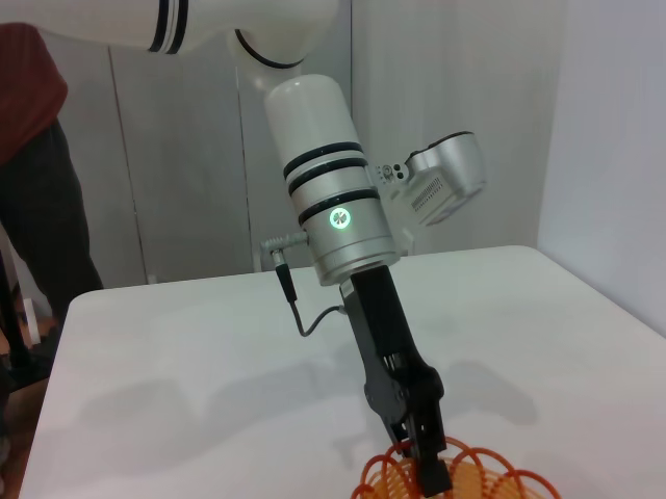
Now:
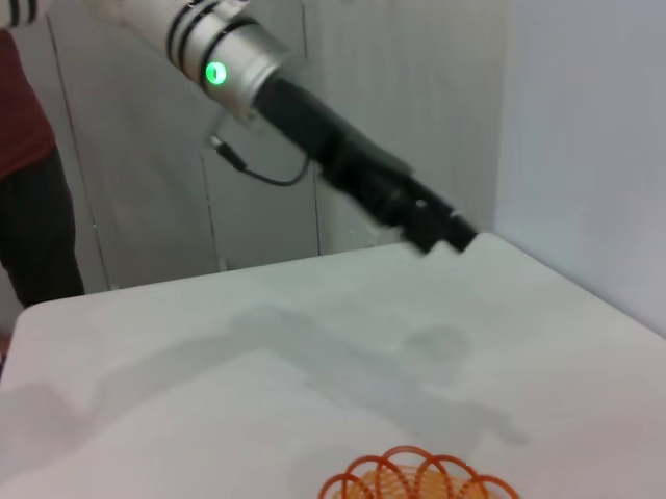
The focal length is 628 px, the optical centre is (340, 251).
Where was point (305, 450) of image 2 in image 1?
[342, 438]
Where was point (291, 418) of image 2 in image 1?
[329, 407]
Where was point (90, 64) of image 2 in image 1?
[144, 59]
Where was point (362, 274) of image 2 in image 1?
[401, 277]
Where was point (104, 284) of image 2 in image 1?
[142, 273]
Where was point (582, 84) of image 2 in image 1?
[633, 103]
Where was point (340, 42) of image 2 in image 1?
[389, 49]
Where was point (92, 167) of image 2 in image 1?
[138, 158]
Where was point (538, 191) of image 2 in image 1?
[581, 206]
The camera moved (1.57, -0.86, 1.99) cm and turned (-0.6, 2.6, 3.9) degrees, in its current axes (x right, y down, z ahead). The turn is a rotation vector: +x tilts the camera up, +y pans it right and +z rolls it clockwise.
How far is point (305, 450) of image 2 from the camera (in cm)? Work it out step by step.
Match in image 1: (342, 438)
Lens distortion: small
With the camera's turn undone = (342, 438) rotated by (0.6, -2.6, -3.9) degrees = (326, 431)
Shift in x = 326 - 305 = 21 px
Pixels from centre = 326 - 340 = -14 px
Depth = (focal length * move right - pixels from centre * move ahead) / shift = (628 * 1.57 - (-14) * 1.99) / 21 = (985.96 - (-27.86)) / 21 = 1013.82 / 21 = 48.3 cm
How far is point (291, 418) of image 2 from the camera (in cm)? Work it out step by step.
Match in image 1: (329, 407)
Lens distortion: small
With the camera's turn undone = (329, 407) rotated by (0.6, -2.6, -3.9) degrees = (311, 402)
Shift in x = 311 - 291 = 20 px
Pixels from centre = 311 - 340 = -29 px
Depth = (focal length * move right - pixels from centre * move ahead) / shift = (628 * 1.57 - (-29) * 1.99) / 20 = (985.96 - (-57.71)) / 20 = 1043.67 / 20 = 52.2 cm
